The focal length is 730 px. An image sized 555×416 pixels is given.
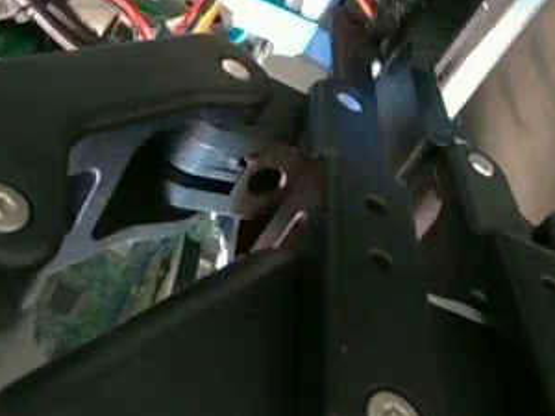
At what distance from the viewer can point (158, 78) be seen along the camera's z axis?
103mm

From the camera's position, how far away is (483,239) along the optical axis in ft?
0.34

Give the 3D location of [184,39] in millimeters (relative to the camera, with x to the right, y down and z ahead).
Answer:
(-15, -26, 114)

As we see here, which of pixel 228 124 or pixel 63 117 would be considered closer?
pixel 63 117

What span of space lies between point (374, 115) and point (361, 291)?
4.8cm

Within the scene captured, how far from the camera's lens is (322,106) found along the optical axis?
118 millimetres

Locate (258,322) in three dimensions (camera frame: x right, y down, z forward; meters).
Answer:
(-0.002, 0.012, 0.081)

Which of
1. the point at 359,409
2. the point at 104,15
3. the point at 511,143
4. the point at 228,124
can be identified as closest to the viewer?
the point at 359,409

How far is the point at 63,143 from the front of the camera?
0.09 m

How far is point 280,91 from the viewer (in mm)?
121

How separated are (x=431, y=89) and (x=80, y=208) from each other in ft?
0.24

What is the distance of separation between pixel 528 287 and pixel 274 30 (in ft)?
0.25

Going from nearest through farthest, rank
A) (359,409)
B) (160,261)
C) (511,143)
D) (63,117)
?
(359,409)
(63,117)
(511,143)
(160,261)

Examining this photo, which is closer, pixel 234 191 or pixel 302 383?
pixel 302 383

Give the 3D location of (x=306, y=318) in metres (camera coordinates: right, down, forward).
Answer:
(0.003, 0.012, 0.081)

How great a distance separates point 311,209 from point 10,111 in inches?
1.54

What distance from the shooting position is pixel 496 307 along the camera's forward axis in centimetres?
9.4

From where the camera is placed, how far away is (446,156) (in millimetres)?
126

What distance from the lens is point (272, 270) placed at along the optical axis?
0.09 m

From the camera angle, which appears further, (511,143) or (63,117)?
(511,143)

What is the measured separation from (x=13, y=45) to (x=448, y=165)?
0.23 m

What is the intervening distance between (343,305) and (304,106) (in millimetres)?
51

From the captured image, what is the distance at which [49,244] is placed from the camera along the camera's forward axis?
7.4 centimetres
